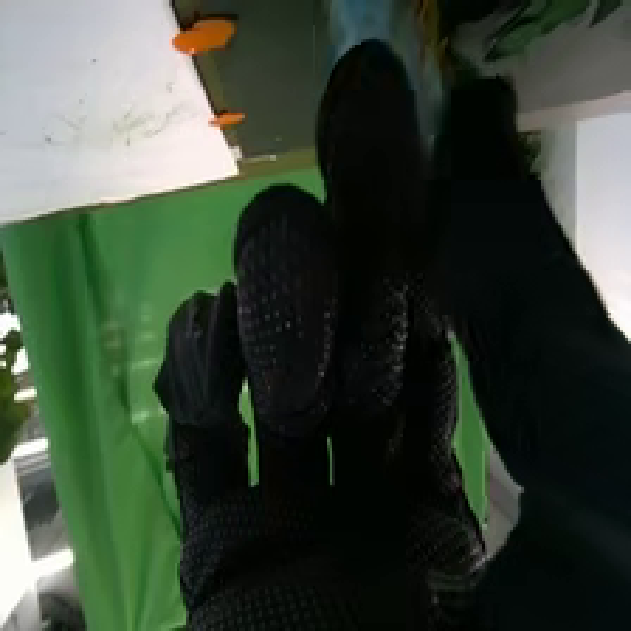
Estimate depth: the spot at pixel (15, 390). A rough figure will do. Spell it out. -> two hundred forty centimetres
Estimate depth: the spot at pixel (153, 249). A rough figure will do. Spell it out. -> one hundred twenty-one centimetres
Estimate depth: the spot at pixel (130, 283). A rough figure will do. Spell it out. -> one hundred twenty centimetres
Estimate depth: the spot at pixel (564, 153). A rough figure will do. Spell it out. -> one hundred ninety-four centimetres
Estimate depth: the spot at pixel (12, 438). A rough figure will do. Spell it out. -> two hundred thirty-five centimetres
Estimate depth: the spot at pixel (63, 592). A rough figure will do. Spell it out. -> three hundred sixteen centimetres
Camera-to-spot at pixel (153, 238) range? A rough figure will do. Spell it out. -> one hundred twenty-one centimetres
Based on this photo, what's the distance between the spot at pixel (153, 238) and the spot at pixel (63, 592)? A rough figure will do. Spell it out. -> three hundred twenty-five centimetres
